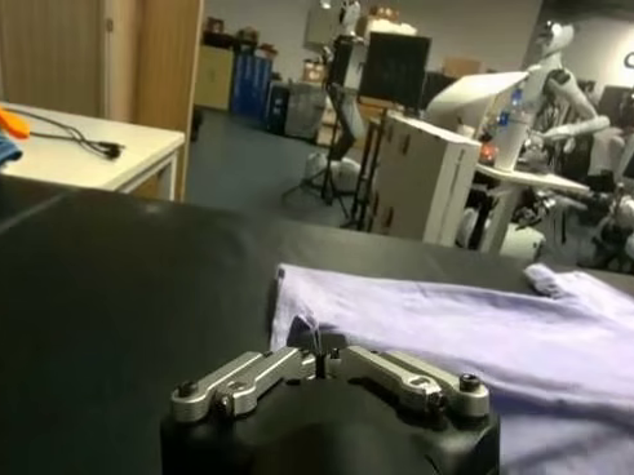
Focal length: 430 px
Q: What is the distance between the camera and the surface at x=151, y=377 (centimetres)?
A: Approximately 29.1 cm.
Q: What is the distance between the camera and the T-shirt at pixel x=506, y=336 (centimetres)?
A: Approximately 41.6 cm.
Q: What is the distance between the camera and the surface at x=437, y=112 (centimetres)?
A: Approximately 275.7 cm.
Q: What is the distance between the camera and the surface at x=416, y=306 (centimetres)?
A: Approximately 44.5 cm.
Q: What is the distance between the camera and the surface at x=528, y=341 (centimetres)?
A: Approximately 41.5 cm.
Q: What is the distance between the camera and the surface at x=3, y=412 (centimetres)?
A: Approximately 24.0 cm.
